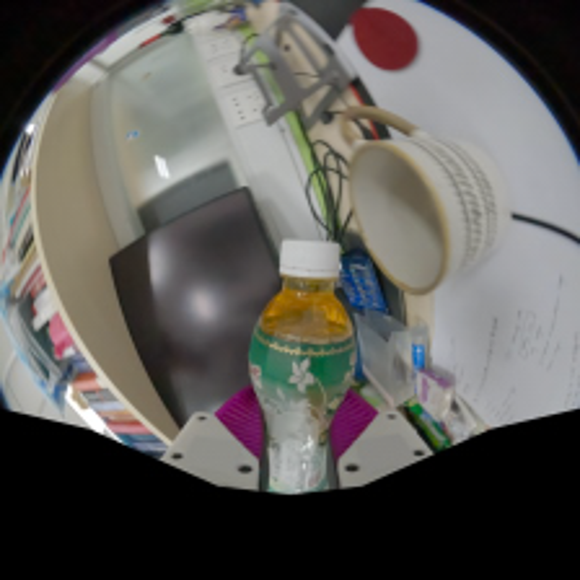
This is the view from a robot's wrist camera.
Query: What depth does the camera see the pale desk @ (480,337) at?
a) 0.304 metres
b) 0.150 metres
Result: b) 0.150 metres
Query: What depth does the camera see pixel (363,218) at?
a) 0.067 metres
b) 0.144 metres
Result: b) 0.144 metres
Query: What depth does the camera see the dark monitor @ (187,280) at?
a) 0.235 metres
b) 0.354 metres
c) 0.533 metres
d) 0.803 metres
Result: b) 0.354 metres
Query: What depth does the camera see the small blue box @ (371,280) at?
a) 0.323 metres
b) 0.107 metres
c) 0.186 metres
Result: a) 0.323 metres
